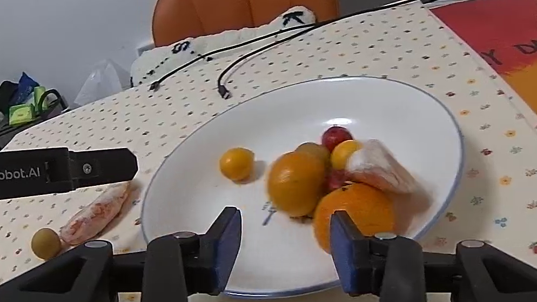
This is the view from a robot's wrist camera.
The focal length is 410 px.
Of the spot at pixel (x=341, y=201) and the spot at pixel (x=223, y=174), the spot at pixel (x=223, y=174) is lower.
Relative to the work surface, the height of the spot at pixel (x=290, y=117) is 0.021 m.
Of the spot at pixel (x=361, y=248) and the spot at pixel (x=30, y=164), the spot at pixel (x=30, y=164) is higher.
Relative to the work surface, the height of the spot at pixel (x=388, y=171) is 0.056 m.
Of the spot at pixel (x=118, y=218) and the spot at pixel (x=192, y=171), the spot at pixel (x=192, y=171) is higher.
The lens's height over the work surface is 0.180 m.
